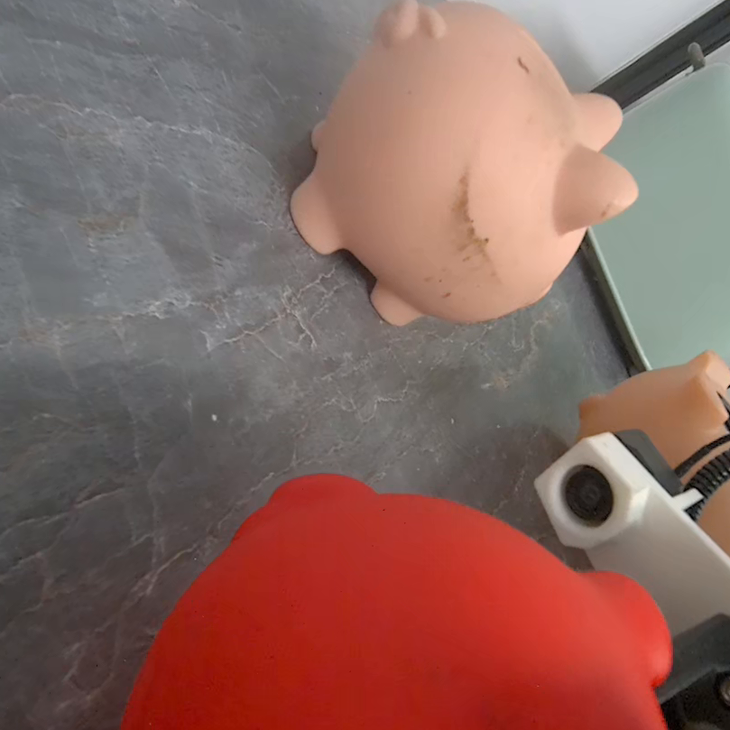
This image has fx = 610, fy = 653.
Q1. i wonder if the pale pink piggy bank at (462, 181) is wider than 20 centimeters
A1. nope

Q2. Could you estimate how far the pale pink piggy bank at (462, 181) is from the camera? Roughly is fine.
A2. 21 centimeters

